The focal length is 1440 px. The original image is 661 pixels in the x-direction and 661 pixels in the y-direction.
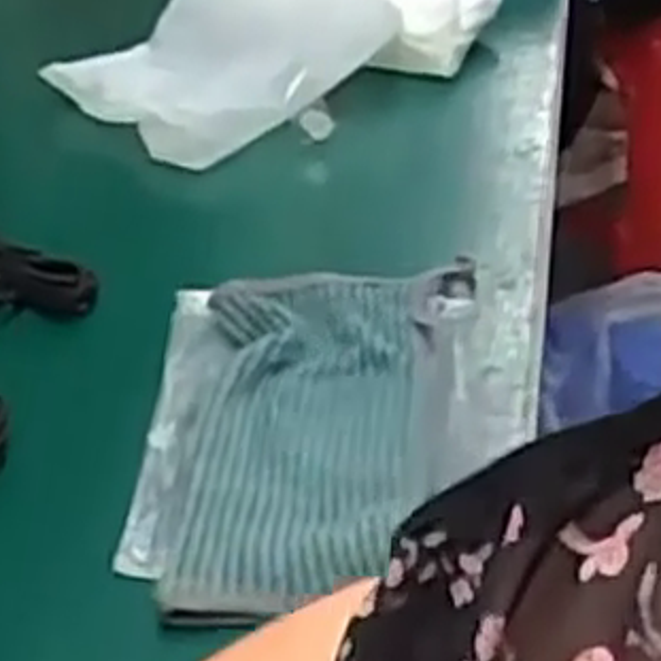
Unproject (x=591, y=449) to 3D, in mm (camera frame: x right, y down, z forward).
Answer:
(53, 24, 300)

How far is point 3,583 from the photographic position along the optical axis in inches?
25.20

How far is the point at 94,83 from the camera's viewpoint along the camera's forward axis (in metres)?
0.926

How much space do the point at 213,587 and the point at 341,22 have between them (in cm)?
47.2

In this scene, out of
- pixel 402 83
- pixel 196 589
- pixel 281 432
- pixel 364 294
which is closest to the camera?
pixel 196 589

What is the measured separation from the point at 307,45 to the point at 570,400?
690mm

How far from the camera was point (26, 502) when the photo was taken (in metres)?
0.663

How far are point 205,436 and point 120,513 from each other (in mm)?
88

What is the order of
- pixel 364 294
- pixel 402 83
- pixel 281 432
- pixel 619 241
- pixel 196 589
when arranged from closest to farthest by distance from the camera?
pixel 196 589 < pixel 281 432 < pixel 364 294 < pixel 402 83 < pixel 619 241

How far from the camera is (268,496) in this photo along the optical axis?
616mm

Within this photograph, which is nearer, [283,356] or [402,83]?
[283,356]

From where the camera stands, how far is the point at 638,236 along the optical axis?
6.736 ft

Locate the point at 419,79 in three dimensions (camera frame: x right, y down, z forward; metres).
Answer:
(0.058, -0.163, 0.936)

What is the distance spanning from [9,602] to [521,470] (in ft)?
1.279

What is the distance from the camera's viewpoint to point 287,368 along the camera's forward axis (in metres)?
0.681

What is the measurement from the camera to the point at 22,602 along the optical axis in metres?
0.641

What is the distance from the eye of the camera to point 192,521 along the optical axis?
1.973 ft

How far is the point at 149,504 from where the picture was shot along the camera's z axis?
607 mm

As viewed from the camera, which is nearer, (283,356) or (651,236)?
(283,356)

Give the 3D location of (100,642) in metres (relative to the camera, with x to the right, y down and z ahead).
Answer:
(-0.103, 0.139, 0.651)

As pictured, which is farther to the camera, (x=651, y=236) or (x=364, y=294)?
(x=651, y=236)

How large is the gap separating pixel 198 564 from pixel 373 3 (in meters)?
0.452

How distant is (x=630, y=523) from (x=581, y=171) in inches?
66.32
